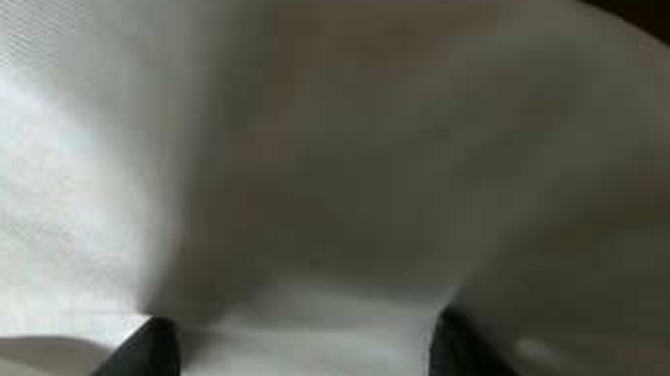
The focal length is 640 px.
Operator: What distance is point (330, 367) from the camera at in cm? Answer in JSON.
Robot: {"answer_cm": 10.4}
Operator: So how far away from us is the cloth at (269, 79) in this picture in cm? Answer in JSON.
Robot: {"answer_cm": 8.0}
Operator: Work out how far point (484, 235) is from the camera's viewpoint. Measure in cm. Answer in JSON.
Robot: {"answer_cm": 8.9}
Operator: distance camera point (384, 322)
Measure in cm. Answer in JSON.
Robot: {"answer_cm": 9.8}
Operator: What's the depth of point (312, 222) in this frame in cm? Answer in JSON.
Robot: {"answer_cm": 8.9}
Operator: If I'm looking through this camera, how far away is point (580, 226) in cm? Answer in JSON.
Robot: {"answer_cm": 8.7}
